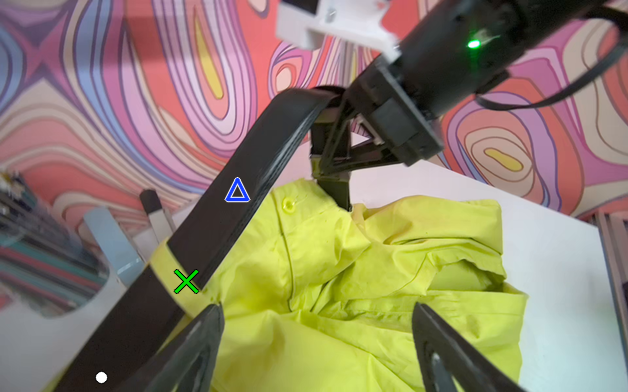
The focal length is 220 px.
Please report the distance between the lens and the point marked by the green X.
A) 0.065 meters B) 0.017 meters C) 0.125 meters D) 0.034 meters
C
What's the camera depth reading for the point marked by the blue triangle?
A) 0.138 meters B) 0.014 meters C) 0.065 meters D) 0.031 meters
A
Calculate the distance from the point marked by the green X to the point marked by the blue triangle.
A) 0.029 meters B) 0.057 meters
B
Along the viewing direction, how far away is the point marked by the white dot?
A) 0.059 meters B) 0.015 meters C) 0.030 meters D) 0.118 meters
D
